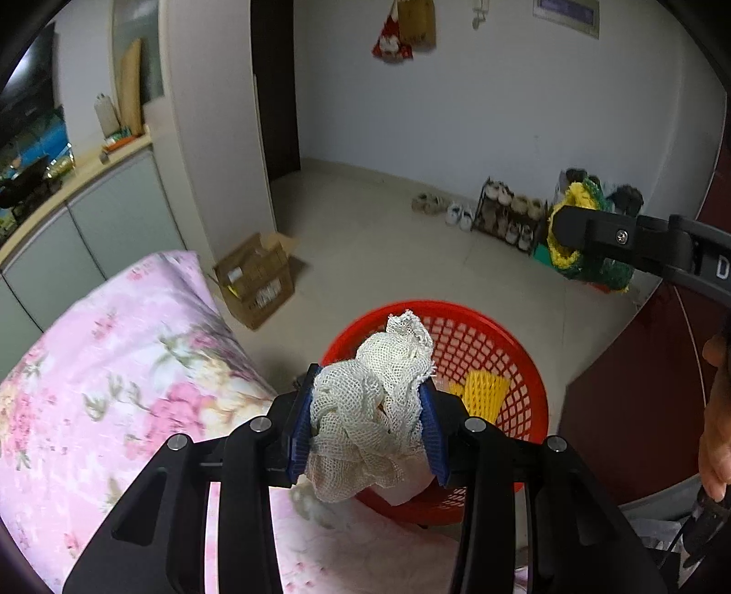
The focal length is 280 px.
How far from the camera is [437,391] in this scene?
0.097 metres

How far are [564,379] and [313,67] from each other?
8.016 feet

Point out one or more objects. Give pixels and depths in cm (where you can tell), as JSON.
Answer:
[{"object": "basket", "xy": [526, 366], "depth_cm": 23.4}, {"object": "white mesh rag", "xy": [370, 411]}]

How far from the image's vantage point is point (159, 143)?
64.3cm

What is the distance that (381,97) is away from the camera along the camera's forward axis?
149.2 centimetres

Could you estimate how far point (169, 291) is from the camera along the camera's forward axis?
0.864 feet

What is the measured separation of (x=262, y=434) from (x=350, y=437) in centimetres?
3.1

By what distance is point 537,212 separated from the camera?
128.0cm

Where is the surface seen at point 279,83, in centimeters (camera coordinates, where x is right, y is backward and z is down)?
(-62.7, -153.9, -162.7)

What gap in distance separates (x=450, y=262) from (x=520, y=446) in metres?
1.380

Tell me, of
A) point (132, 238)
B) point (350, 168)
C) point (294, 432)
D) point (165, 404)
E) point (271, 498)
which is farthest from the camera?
point (350, 168)

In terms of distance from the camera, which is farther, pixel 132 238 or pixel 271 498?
pixel 132 238

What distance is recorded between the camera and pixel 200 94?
550 millimetres

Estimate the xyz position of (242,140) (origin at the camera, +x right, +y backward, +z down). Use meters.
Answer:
(-0.416, -0.779, -0.559)

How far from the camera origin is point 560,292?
4.149 ft

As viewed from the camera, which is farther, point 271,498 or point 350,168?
point 350,168

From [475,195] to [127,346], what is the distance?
189.2 centimetres

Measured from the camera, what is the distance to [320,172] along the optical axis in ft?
6.916
